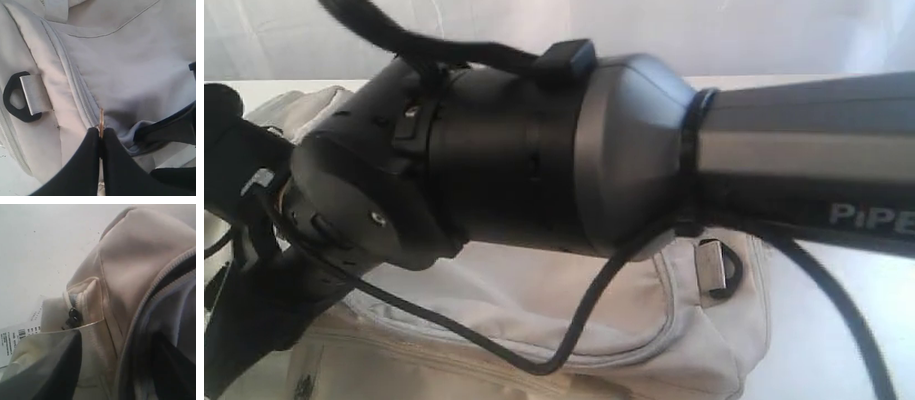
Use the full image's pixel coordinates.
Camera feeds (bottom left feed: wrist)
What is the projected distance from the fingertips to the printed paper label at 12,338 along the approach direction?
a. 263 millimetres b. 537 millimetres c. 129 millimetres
c

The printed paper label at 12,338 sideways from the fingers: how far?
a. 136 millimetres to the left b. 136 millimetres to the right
a

